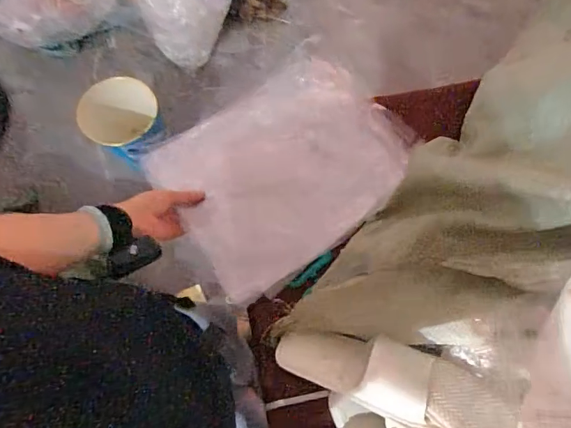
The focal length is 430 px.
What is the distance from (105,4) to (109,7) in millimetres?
20

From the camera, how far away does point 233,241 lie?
71.2cm

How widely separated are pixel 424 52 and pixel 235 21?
100.4cm

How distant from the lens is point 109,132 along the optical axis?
1763mm

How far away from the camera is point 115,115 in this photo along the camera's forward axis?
1669 mm

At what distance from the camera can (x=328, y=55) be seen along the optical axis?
7.639 ft

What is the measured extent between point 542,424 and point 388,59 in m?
2.148

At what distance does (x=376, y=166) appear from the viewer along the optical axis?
70.7 centimetres

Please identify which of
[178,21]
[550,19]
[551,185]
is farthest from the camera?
[178,21]

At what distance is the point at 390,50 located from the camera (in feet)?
7.339

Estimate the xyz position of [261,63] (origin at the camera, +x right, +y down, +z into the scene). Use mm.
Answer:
(-92, -616, 1816)

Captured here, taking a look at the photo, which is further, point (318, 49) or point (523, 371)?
point (318, 49)

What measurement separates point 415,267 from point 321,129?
0.306 m

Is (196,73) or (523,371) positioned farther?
(196,73)

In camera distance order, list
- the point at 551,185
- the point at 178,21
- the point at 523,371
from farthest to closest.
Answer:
the point at 178,21 → the point at 523,371 → the point at 551,185

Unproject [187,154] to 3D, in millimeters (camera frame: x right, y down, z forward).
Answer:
(-160, -99, 752)

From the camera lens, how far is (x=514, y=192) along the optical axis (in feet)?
1.590

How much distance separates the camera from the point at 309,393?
2.045 ft

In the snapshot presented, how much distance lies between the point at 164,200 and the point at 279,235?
18.4 centimetres

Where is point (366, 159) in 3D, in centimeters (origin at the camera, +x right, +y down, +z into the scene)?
(13.7, -9.0, 71.6)

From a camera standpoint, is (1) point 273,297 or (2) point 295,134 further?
(2) point 295,134

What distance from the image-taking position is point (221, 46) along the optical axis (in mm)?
1812

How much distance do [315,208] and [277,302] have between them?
0.175 m
